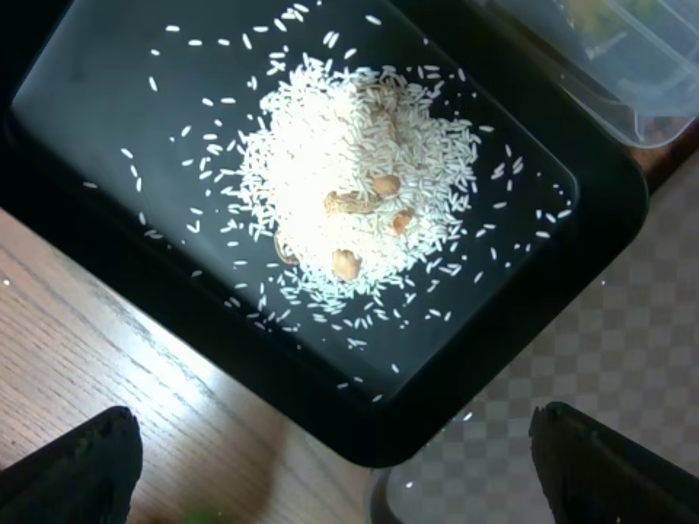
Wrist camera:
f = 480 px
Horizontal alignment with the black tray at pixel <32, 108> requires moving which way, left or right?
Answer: Left.
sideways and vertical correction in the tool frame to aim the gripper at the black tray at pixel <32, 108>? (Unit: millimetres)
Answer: Left: 146 mm and up: 39 mm.
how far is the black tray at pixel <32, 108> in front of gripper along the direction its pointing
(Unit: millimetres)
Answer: 167 mm.
